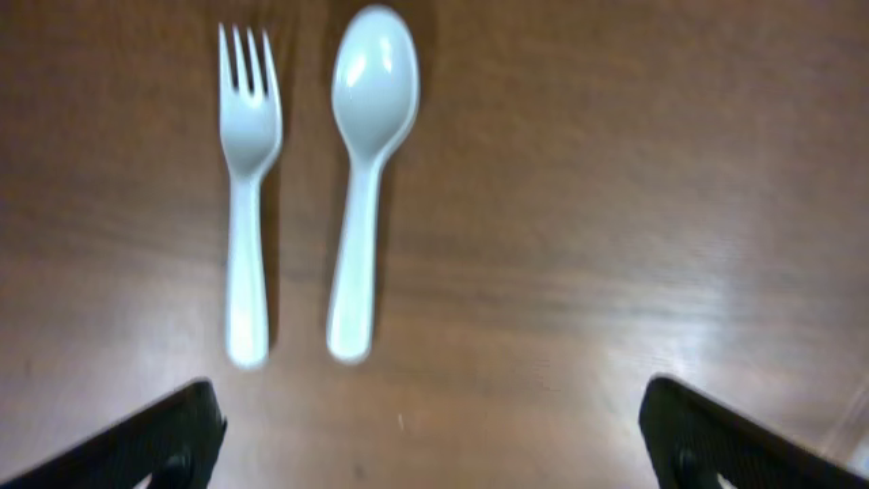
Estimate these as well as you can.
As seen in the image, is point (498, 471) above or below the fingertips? below
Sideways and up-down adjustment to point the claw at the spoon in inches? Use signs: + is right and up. -0.9, 2.1
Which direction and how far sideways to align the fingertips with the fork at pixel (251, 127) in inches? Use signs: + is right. -3.0
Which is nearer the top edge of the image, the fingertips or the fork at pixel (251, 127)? the fork at pixel (251, 127)
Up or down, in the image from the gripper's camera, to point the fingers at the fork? up
